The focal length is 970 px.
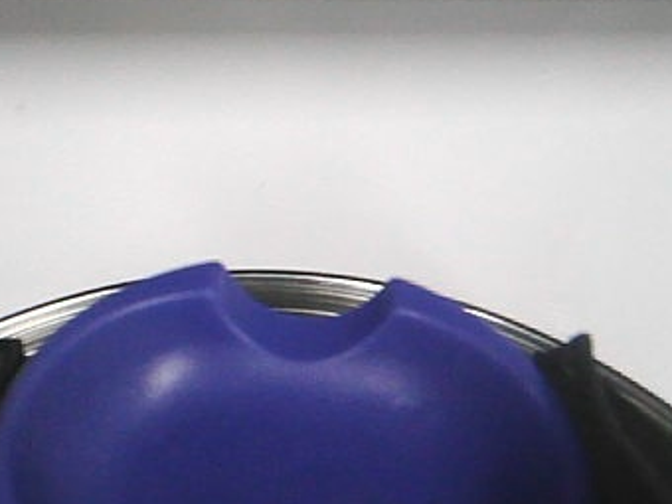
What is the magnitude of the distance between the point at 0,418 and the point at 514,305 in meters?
0.422

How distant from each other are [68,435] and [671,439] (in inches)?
2.26

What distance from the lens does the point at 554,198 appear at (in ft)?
1.571

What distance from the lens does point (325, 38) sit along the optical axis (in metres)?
0.412

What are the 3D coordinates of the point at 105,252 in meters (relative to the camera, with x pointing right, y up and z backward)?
(-0.101, 0.000, -0.425)

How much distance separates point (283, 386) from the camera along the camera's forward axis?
0.109 metres

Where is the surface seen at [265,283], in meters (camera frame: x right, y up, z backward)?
(-0.013, -0.006, -0.182)

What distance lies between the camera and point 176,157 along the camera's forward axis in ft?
1.363

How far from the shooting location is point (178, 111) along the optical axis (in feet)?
1.335

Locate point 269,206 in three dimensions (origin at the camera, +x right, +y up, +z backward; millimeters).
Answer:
(-30, 20, -438)

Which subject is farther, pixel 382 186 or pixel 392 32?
pixel 382 186

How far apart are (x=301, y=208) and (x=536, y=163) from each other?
116 mm

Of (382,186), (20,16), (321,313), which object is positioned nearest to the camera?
(321,313)

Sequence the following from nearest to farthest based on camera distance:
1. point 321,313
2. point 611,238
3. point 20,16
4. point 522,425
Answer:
point 522,425 → point 321,313 → point 20,16 → point 611,238

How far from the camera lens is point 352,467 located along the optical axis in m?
0.104

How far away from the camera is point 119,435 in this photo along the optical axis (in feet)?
0.334

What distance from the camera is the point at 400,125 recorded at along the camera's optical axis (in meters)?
0.440

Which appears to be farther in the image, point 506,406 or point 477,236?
point 477,236

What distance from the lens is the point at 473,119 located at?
449mm

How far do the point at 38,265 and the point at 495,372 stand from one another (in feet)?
1.130

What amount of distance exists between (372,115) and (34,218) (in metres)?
0.154

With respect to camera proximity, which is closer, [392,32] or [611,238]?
[392,32]

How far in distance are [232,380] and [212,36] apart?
31.0 centimetres
